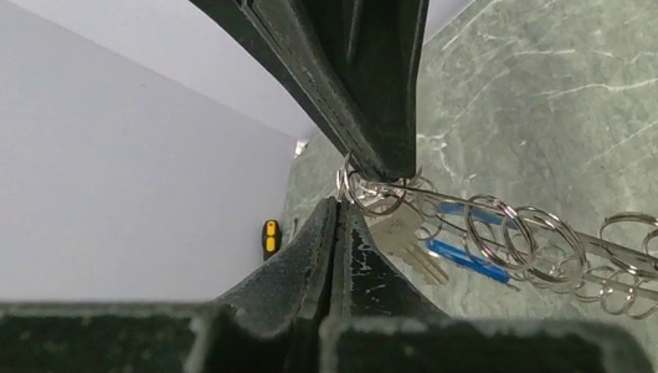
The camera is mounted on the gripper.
What depth would a depth sensor at the camera report for the point at (164, 98), in centimetres? A rough figure will do.
90 cm

What depth would a depth sensor at the camera report for the point at (83, 151), in centimetres? A rough figure will do.
78 cm

What depth would a depth sensor at the camera report for the point at (57, 9), in centimetres? A rough figure will do.
82 cm

What depth would a depth sensor at the camera report for the point at (25, 347), in centimetres? A rough figure will do.
3 cm

